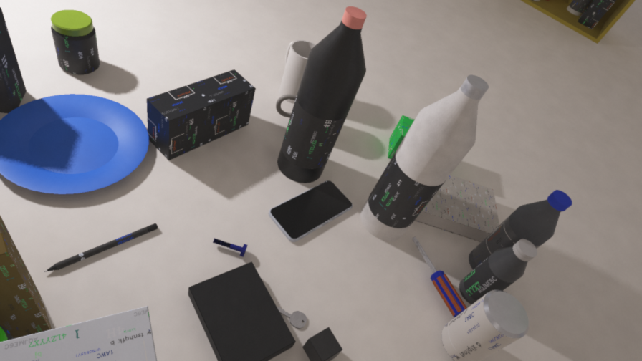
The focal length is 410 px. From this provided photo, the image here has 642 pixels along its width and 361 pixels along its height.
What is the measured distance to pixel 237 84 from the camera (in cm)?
73.1

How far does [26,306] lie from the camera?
1.322 ft

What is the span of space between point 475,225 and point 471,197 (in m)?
0.07

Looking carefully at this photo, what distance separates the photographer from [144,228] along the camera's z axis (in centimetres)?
59.7

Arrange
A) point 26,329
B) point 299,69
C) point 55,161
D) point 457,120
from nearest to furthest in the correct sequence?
point 26,329 < point 457,120 < point 55,161 < point 299,69

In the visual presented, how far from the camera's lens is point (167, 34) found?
0.92m

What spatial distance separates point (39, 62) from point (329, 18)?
2.393 feet

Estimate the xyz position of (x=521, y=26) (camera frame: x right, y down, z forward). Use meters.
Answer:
(0.763, -0.586, 1.570)

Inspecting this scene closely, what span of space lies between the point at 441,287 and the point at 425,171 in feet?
0.68

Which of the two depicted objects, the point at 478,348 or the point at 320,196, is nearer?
the point at 478,348

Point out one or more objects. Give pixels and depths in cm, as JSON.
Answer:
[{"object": "key", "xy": [295, 318], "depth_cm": 58.0}, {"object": "box", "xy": [240, 316], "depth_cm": 53.9}, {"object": "bottle", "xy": [497, 271], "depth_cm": 61.8}]

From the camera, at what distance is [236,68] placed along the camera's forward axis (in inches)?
35.91

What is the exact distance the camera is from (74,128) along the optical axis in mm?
681

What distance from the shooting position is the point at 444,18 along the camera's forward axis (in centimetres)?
141.6

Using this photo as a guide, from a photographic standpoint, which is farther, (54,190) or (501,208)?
(501,208)

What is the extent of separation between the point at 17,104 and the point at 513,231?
826mm

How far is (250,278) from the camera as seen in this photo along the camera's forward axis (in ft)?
1.89

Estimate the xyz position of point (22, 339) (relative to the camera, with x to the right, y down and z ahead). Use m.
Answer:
(-0.206, 0.110, 0.285)
